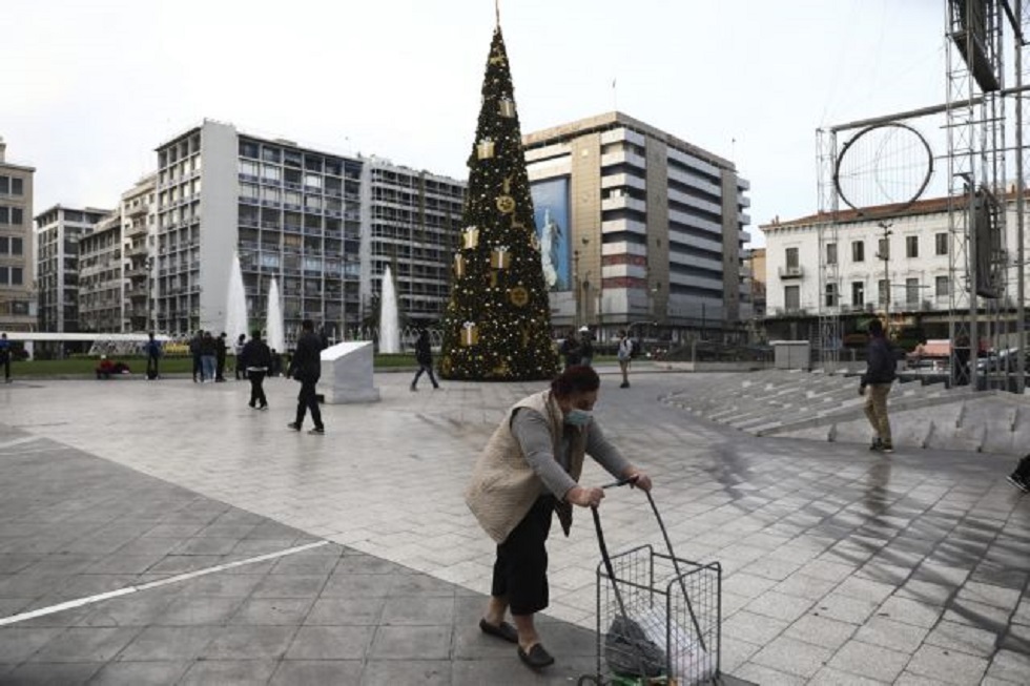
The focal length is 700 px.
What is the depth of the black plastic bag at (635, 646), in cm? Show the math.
Endpoints: (625, 616), (625, 677)
True span ≈ 23.9 cm
Span in pixels = 677 - 616 = 61 px
Depth = focal length × true span / span in pixels = 700 × 23.9 / 61 = 274.3 cm
